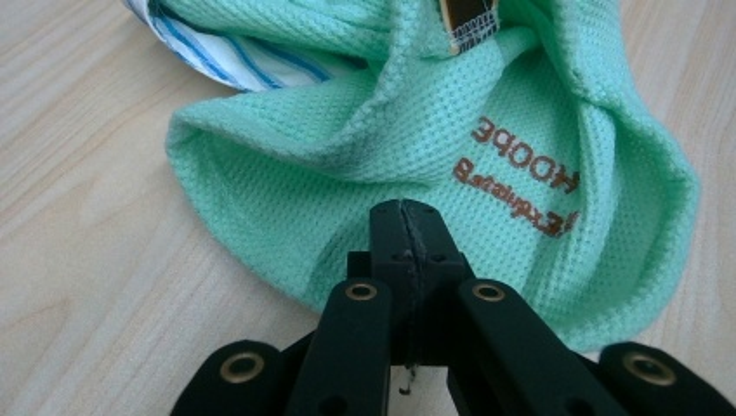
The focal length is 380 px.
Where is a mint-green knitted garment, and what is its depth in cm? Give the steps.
Position in the image: (507, 134)
Edge pixels: (176, 175), (693, 175)
Span in the image = 693 - 176 = 517 px
Actual span ~ 13.1 cm
Distance = focal length * actual span / span in the image = 380 * 13.1 / 517 = 9.6 cm
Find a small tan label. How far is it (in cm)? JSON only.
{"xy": [476, 23], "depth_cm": 9.5}
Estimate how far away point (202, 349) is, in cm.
10.4
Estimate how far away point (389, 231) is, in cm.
8.6
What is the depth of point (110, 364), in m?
0.10
